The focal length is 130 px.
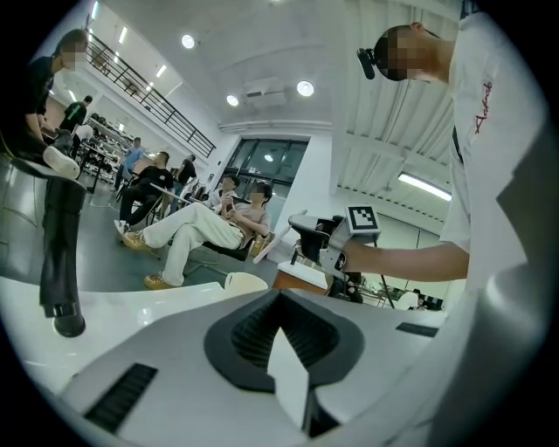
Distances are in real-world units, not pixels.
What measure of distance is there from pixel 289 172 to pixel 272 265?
3219 mm

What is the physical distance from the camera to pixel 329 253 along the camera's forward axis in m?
0.234

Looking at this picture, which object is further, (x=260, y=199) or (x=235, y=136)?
(x=235, y=136)

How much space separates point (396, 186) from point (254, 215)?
3065 millimetres

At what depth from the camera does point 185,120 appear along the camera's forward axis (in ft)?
12.082

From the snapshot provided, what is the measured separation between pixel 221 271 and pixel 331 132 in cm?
500.0

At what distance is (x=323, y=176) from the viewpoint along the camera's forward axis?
3670mm

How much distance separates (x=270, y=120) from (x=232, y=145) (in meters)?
2.015

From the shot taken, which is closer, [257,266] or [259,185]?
[259,185]

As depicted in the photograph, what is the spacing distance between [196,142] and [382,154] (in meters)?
6.269

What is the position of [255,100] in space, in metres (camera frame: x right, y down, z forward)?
(-0.866, -4.514, 3.912)

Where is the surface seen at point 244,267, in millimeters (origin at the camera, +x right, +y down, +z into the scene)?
(-564, 777, 2055)

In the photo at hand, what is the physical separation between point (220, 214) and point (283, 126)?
4.661m

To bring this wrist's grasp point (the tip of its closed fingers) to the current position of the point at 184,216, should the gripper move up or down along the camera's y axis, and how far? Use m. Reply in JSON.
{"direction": "up", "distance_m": 0.076}

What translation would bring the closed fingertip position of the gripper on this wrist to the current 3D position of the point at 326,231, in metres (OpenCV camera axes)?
(0.088, -0.030, 0.146)

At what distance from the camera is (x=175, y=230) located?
2.407ft

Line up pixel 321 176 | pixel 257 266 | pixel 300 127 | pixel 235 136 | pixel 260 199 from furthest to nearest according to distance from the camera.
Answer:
pixel 235 136 → pixel 300 127 → pixel 321 176 → pixel 257 266 → pixel 260 199

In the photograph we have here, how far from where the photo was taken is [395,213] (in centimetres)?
287.0

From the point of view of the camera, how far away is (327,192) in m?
3.543

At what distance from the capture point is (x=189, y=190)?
4.750 metres

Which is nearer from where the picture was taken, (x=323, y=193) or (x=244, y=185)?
(x=323, y=193)

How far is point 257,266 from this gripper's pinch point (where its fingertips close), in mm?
2446

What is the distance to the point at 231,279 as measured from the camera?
0.859 feet

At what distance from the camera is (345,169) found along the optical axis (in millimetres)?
2624

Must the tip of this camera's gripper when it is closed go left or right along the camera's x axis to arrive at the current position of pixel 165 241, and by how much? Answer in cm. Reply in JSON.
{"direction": "left", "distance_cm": 76.2}

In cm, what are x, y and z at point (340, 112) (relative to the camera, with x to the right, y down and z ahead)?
(74.7, -131.5, 124.3)

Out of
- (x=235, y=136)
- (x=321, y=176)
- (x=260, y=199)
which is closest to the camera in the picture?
(x=260, y=199)
